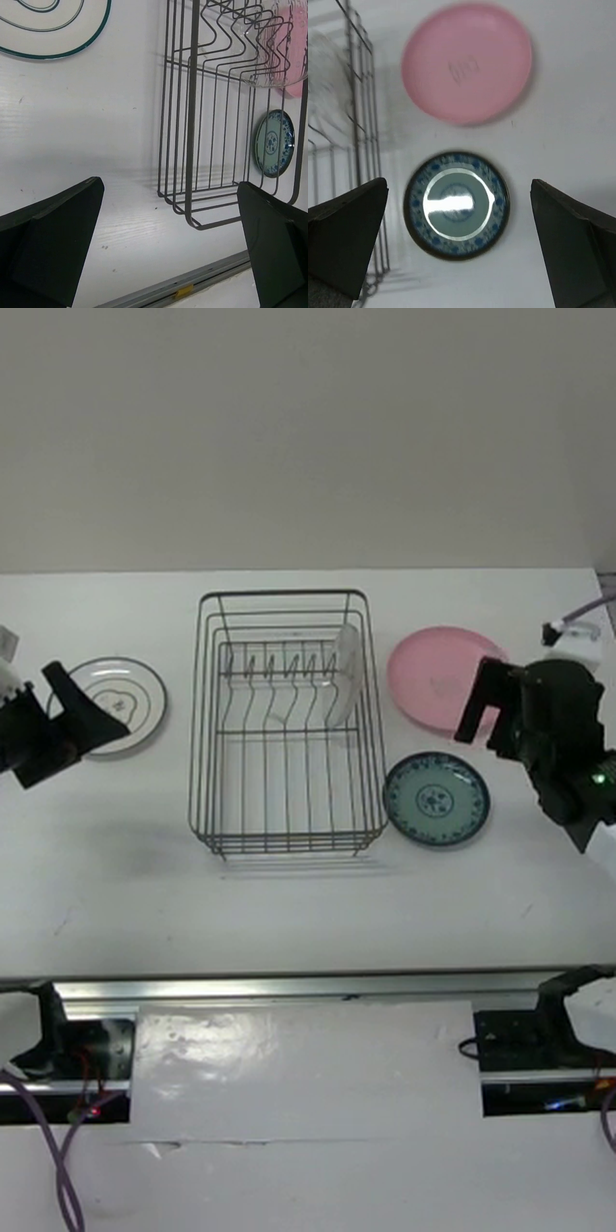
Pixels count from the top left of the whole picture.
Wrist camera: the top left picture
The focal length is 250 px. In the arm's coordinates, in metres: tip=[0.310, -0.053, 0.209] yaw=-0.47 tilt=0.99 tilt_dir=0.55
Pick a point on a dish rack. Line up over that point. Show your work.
Dish rack: at (192, 115)
Going straight down, the gripper lands at: (74, 158)
Gap right in the image ≈ 0.096 m
Gap up in the image ≈ 0.050 m
Image right, in the arm's axes = (cos(yaw), sin(yaw)) = (cos(-0.47), sin(-0.47)) = (0.892, -0.453)
Image up, in the arm's axes = (-sin(yaw), cos(yaw)) = (0.453, 0.892)
Move = gap right * image right + gap up * image up = 0.096 * (0.892, -0.453) + 0.050 * (0.453, 0.892) = (0.108, 0.001) m
New position = tip + move = (0.310, -0.053) + (0.108, 0.001) = (0.418, -0.052) m
Length of the move = sqrt(0.108^2 + 0.001^2) = 0.108 m
Lined up before moving (within 0.02 m)? 0.108 >= 0.02, so no
